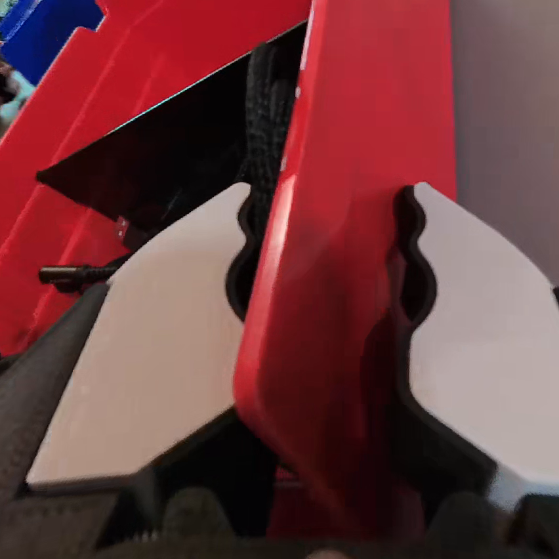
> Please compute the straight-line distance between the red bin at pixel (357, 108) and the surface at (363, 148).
0.4in
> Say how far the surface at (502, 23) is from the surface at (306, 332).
7.8in
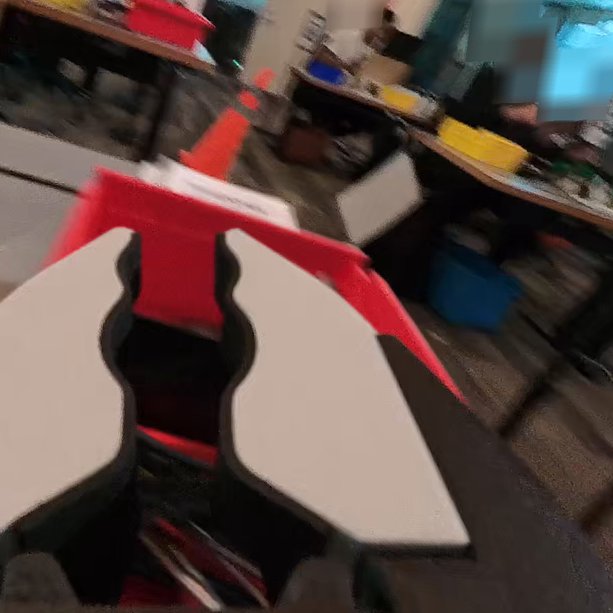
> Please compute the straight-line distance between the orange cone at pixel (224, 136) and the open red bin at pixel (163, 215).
114.4in
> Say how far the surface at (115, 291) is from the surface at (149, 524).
6.9in
